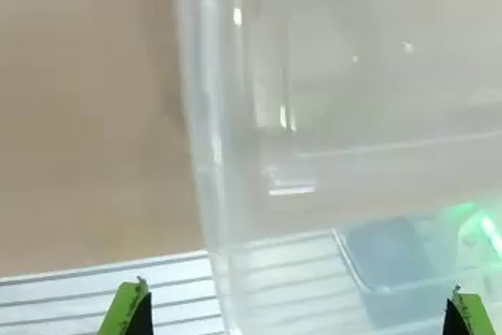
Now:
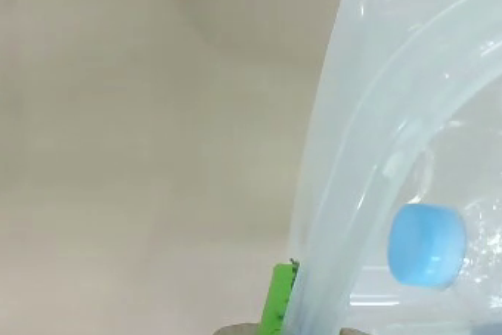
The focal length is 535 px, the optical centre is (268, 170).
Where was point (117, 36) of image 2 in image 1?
out of view
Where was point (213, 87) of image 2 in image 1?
out of view
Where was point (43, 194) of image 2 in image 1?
out of view
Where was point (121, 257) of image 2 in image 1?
out of view
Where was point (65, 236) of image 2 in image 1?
out of view
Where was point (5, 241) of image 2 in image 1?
out of view
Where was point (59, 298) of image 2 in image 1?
out of view
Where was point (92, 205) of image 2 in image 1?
out of view
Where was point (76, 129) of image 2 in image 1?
out of view
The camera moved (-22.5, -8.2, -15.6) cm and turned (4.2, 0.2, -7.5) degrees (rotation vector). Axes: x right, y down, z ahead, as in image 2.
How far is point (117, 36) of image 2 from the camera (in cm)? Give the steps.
Same point in image 1: out of view, so can't triangulate
Depth ~ 27.6 cm
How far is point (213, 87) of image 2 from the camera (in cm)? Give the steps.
Same point in image 1: out of view, so can't triangulate
Depth ~ 29.9 cm
